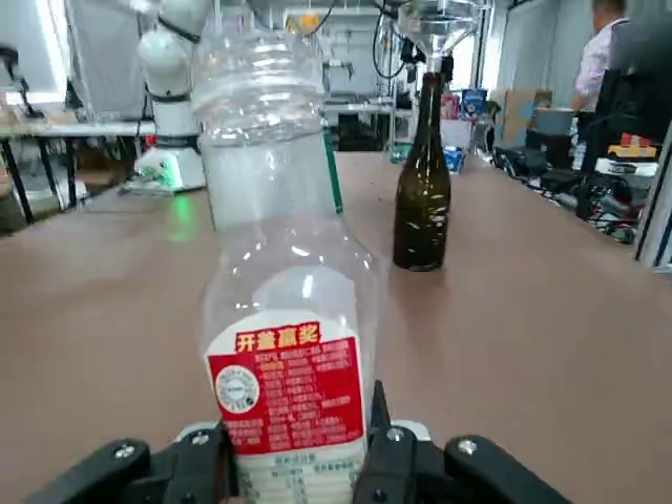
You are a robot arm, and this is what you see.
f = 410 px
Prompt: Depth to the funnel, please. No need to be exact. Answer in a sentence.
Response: It's 54 cm away.

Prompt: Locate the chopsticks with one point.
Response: I can't find the chopsticks in this picture.

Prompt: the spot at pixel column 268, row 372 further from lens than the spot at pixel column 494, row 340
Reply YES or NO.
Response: NO.

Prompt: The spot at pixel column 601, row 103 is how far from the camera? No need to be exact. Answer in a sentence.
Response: It's about 125 cm away.

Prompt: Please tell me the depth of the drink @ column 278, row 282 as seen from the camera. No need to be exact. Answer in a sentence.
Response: Its depth is about 11 cm.

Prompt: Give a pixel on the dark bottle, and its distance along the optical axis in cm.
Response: column 422, row 183, 61 cm

